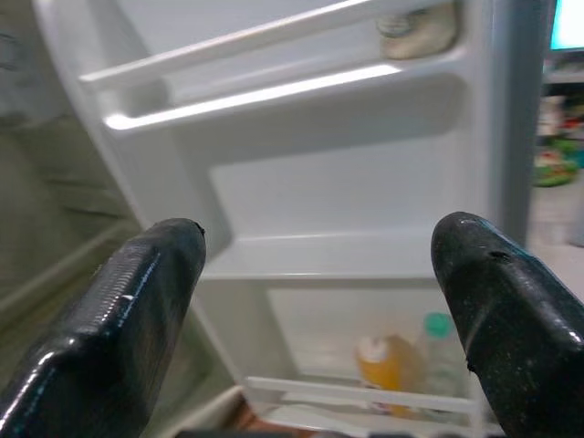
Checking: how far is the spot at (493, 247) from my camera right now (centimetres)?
7.6
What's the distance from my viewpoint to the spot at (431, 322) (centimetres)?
52.1
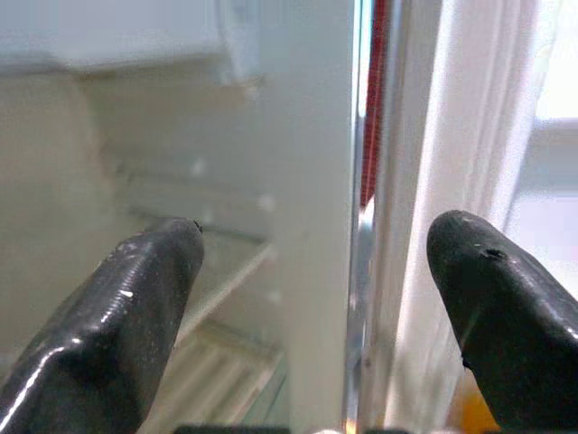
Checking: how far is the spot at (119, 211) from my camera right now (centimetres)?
48.8
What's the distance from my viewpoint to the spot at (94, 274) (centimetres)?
6.9
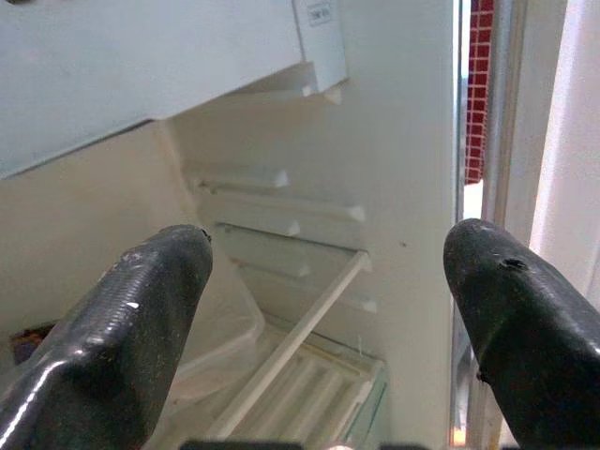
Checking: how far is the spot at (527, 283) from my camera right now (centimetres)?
6.8
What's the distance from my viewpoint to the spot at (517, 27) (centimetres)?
22.1
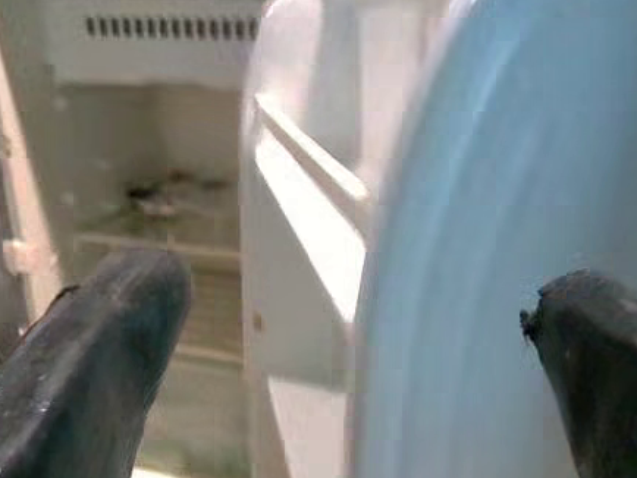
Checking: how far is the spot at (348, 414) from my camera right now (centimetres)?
16.5
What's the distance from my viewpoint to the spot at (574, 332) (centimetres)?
8.7
